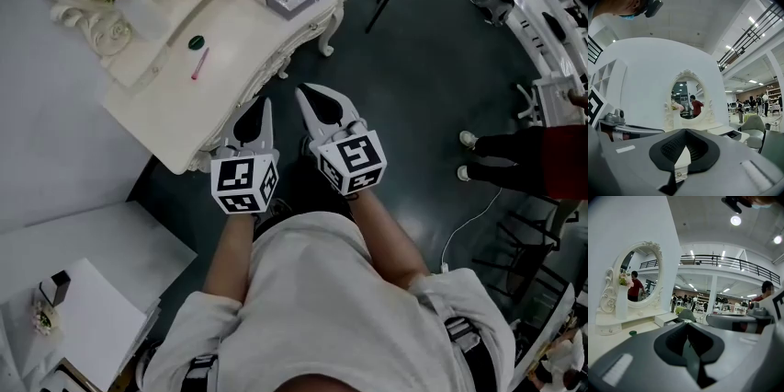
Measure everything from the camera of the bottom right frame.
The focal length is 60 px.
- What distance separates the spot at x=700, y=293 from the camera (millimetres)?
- About 5691 millimetres.
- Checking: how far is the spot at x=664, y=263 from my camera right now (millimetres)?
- About 719 millimetres.
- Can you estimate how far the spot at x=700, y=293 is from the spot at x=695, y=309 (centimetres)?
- About 170.1 centimetres.
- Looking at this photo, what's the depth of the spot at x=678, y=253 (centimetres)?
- About 105.2 centimetres.
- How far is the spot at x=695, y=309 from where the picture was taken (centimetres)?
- About 548.9 centimetres.
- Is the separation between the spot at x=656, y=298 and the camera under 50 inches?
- Yes.
